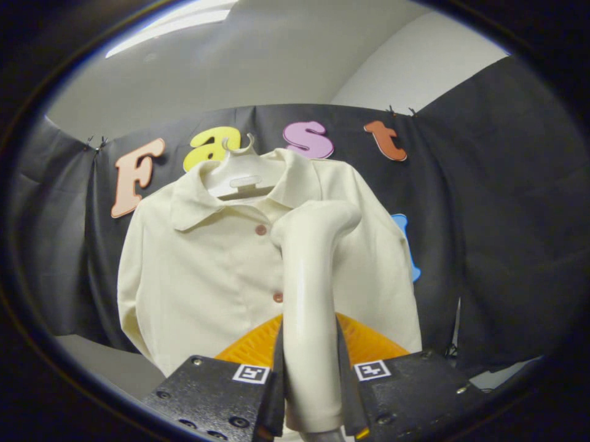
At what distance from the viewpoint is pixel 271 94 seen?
1.756 meters

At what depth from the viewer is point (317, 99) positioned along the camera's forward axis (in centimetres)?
194.6

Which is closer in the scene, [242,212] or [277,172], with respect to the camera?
[242,212]

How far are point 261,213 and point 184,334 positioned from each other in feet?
0.638

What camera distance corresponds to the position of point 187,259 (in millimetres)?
210

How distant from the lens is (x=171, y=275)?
0.199 metres

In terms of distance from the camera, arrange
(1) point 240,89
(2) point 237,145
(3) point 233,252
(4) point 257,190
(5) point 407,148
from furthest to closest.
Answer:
(1) point 240,89 > (5) point 407,148 > (2) point 237,145 > (4) point 257,190 > (3) point 233,252

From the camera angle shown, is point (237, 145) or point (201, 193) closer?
point (201, 193)

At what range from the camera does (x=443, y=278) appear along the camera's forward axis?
0.584m

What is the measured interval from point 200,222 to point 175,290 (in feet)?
0.328

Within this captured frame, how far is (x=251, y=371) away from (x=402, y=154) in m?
0.962

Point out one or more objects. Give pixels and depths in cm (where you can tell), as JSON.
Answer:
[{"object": "garment steamer", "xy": [310, 288]}, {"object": "cream shirt", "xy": [204, 276], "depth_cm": 20.6}, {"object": "hanger", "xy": [241, 175]}]

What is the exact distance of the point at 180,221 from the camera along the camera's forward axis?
0.224 meters

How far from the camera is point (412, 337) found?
0.185 metres

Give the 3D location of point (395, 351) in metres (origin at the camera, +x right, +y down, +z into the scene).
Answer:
(0.051, 0.078, 0.074)

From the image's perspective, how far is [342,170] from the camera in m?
0.292

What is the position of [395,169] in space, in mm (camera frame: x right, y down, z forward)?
(414, -252, 743)

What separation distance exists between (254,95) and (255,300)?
2251 mm
